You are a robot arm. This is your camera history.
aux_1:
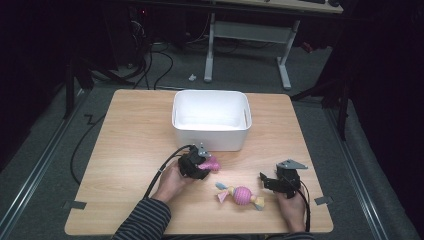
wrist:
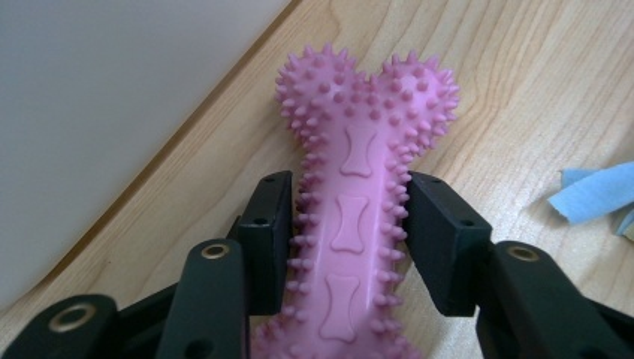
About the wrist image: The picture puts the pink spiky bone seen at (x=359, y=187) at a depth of 80 millimetres.
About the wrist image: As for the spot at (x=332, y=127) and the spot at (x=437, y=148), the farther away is the spot at (x=437, y=148).
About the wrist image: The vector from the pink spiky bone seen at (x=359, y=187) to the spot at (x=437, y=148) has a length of 54 millimetres.
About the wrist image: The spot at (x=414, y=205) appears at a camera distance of 88 millimetres.
